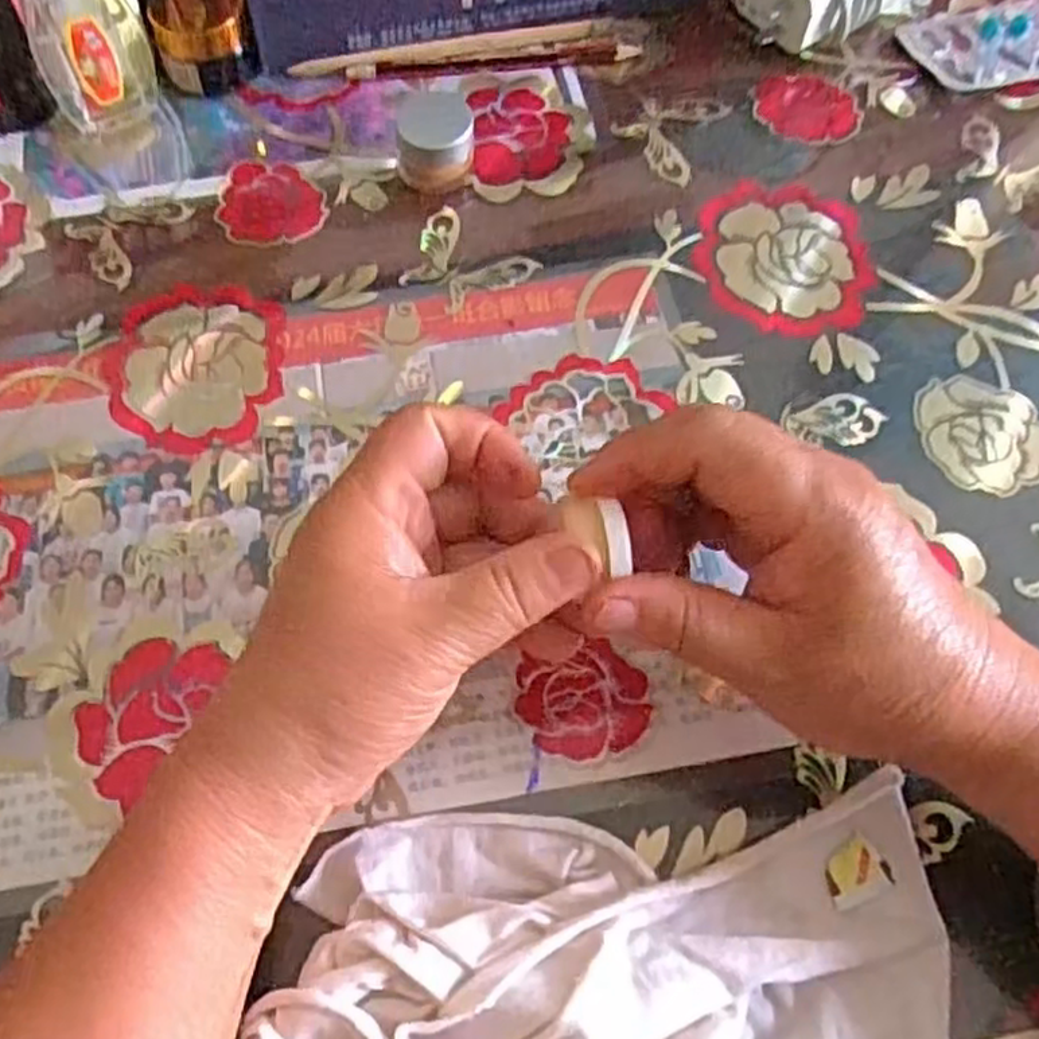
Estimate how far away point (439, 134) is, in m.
0.383
